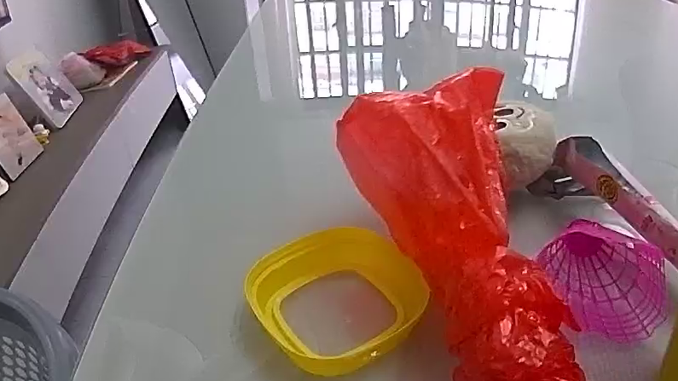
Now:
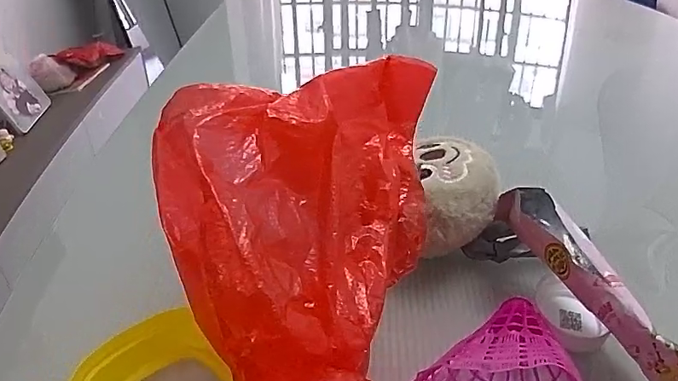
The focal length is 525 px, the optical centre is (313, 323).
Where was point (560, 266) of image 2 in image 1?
[610, 192]
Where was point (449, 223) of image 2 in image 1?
[524, 161]
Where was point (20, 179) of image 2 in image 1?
[61, 171]
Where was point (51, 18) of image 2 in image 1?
[77, 18]
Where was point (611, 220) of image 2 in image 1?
[640, 171]
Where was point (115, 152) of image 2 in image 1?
[208, 120]
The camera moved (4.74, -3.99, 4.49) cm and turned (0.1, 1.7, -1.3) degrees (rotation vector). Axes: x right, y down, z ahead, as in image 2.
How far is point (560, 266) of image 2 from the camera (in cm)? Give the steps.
Match in image 1: (610, 192)
Lens distortion: too large to triangulate
Depth ≈ 18.9 cm
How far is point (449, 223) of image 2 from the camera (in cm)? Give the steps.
Match in image 1: (524, 161)
Lens distortion: too large to triangulate
Depth ≈ 20.1 cm
